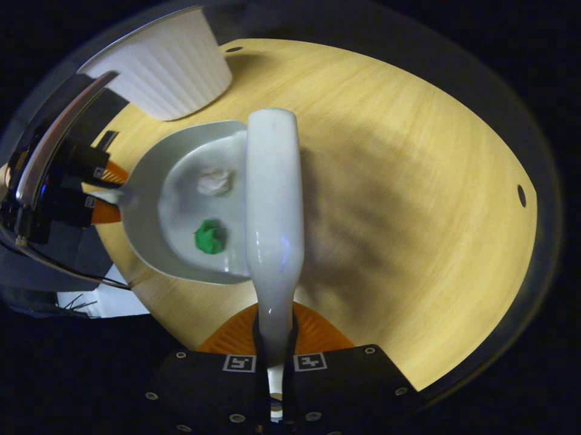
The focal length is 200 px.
[request] the pan near (163, 223) further than 40 cm from cam
Answer yes or no.
[reply] No
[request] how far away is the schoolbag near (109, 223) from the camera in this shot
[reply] Not in frame
